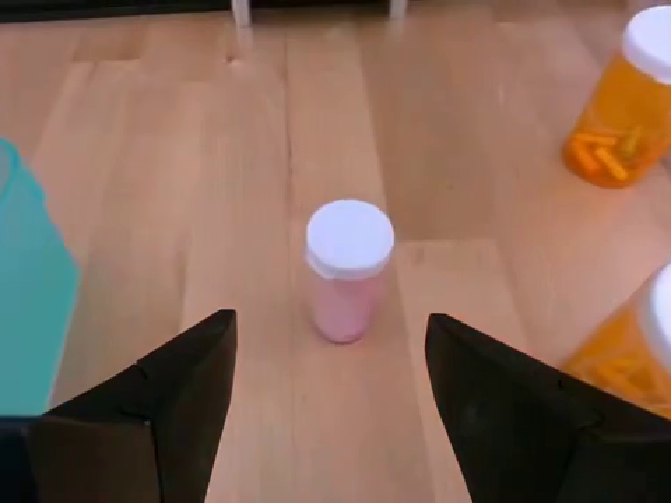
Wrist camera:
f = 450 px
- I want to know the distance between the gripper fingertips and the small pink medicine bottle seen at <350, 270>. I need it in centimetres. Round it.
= 3
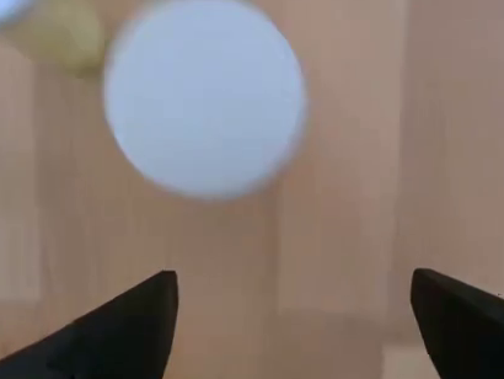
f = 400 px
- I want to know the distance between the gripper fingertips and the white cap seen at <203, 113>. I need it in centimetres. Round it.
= 5
